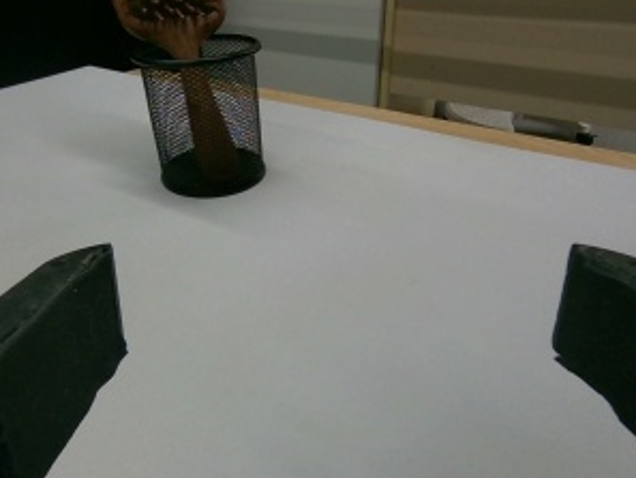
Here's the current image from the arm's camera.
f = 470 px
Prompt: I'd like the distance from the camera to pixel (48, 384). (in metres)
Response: The camera is 0.063 metres from pixel (48, 384).

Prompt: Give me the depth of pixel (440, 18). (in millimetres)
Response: I'd say 1359 millimetres.

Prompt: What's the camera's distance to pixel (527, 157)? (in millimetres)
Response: I'd estimate 403 millimetres.

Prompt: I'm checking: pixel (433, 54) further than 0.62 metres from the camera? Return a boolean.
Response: true

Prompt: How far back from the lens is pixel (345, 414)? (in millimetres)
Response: Estimated at 190 millimetres.

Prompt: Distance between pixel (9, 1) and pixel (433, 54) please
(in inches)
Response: Approximately 43.9 inches.

